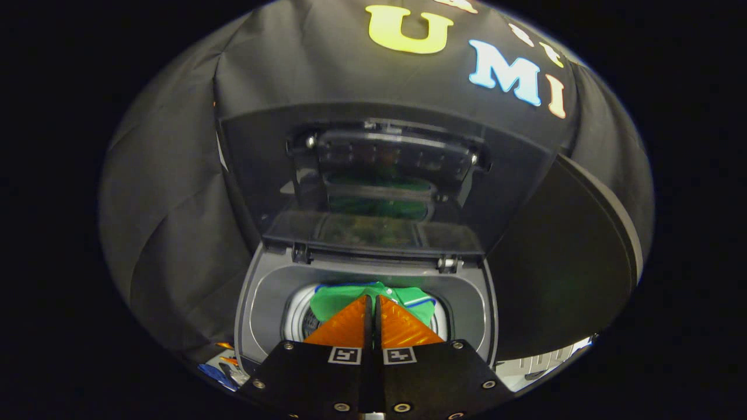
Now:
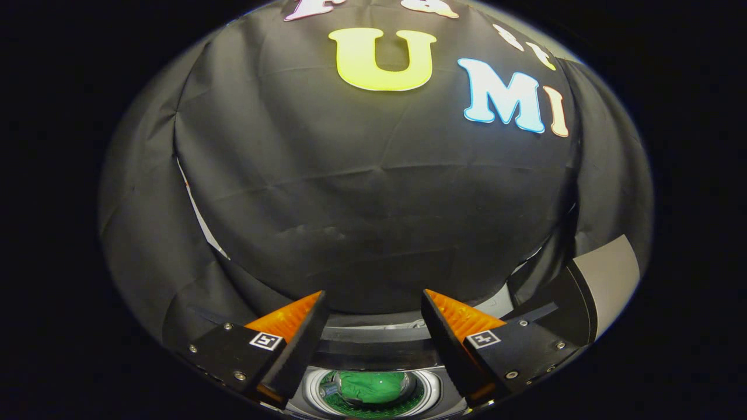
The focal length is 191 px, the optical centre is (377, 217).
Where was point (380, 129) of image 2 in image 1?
[396, 75]
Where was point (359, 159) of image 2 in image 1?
[375, 95]
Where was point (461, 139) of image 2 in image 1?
[464, 94]
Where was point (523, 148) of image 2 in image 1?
[519, 114]
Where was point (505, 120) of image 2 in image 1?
[505, 89]
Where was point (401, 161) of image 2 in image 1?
[410, 102]
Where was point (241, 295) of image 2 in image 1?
[236, 215]
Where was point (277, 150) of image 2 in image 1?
[307, 79]
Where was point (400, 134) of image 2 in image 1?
[413, 81]
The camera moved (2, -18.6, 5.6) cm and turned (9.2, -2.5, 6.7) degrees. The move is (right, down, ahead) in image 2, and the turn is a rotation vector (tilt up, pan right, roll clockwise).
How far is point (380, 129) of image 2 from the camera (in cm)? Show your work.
Match in image 1: (396, 75)
Lens distortion: too large to triangulate
Estimated depth ≈ 49.7 cm
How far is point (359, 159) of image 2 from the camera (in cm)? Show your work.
Match in image 1: (375, 95)
Lens distortion: too large to triangulate
Estimated depth ≈ 52.9 cm
